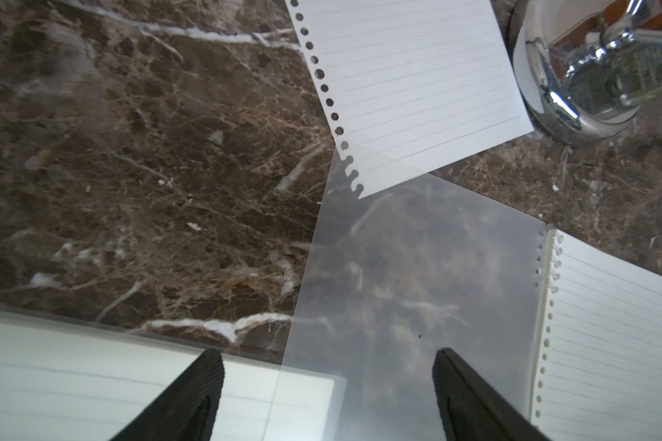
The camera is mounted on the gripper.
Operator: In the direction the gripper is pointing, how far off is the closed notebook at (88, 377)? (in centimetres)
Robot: ~1.1 centimetres
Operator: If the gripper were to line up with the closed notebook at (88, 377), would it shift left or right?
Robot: left
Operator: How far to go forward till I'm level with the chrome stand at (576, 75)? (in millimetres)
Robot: ~185 millimetres
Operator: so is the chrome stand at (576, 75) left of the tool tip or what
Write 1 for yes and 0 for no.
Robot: 0
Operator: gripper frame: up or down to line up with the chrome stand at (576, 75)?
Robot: up
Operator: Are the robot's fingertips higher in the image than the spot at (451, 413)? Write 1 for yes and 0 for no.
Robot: 1
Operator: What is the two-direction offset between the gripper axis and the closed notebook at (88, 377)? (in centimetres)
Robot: left: 11.2 centimetres, down: 2.6 centimetres
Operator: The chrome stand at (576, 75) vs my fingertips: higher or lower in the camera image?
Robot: higher
